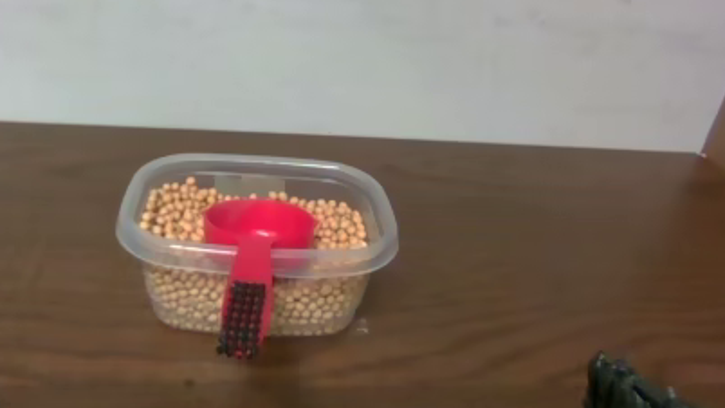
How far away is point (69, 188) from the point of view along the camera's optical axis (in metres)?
0.460

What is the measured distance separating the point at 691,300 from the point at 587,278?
72 millimetres

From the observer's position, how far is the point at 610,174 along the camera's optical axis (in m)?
0.645

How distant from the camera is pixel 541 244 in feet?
1.626

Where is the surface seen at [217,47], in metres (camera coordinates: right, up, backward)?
(-0.143, 0.152, -0.562)

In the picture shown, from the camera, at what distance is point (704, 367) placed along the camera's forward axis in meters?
0.391

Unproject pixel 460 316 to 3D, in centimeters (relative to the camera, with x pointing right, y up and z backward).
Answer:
(6.3, -7.5, -39.7)

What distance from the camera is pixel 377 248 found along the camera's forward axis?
31.9 cm

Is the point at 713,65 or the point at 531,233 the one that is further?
the point at 713,65

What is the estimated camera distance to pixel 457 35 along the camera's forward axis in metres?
0.608

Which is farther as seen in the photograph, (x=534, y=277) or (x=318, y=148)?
(x=318, y=148)

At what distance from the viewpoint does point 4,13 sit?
1.650 ft

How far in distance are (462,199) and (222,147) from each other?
0.235 metres

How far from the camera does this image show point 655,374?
378 mm

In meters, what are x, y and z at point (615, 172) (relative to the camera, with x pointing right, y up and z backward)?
(0.260, 0.032, -0.651)

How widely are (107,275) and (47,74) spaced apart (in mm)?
277

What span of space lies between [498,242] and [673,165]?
31.1 cm

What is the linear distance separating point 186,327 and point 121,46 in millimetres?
332

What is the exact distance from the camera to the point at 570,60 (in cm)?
64.7

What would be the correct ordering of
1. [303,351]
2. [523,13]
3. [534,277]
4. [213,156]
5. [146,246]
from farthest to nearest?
1. [523,13]
2. [534,277]
3. [213,156]
4. [303,351]
5. [146,246]

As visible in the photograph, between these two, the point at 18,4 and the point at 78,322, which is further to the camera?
the point at 18,4

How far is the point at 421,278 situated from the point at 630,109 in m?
0.396

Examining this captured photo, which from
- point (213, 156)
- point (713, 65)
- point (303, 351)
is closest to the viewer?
point (303, 351)
